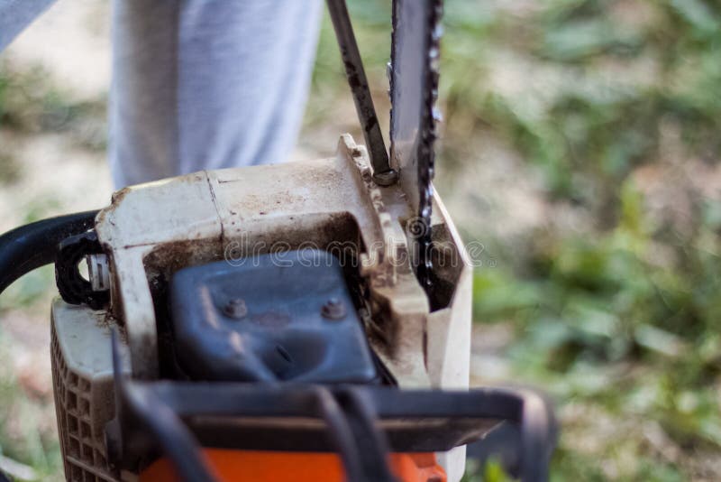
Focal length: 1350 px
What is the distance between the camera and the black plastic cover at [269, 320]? 0.542 m
